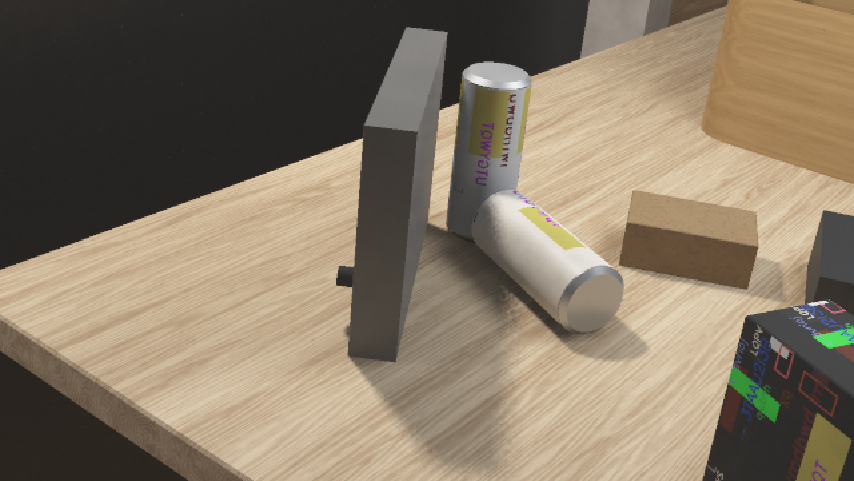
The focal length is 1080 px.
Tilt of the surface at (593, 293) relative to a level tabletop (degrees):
90
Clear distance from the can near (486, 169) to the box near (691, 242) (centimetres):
9
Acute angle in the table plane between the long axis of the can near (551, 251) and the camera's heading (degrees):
29
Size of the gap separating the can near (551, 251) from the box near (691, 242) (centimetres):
6
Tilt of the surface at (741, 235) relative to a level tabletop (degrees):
1
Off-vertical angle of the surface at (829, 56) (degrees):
0
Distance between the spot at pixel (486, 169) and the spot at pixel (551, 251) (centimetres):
11
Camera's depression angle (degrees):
27
